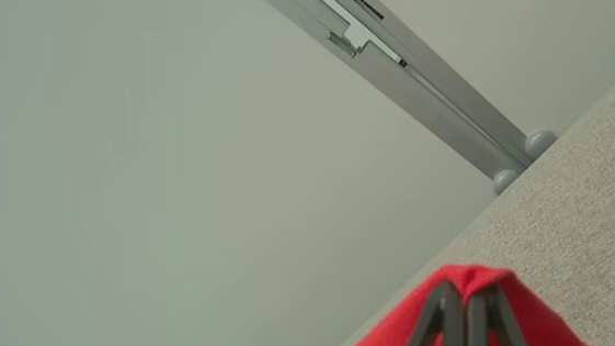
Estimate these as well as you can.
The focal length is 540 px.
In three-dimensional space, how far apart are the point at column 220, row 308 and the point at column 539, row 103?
49.6 cm

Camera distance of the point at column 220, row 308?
77.0 cm

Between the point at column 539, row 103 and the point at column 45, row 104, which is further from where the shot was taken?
the point at column 45, row 104

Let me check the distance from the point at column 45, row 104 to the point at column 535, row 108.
54.1 cm

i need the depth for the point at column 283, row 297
74.8 cm

